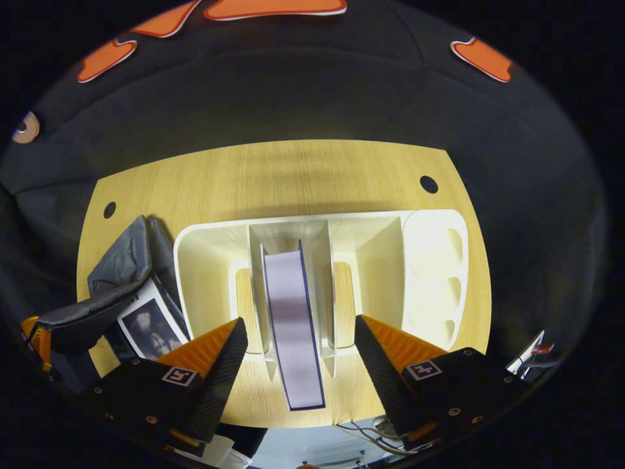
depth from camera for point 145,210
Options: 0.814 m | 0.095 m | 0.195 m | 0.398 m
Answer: 0.398 m
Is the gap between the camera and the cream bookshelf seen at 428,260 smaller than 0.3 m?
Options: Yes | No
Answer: Yes
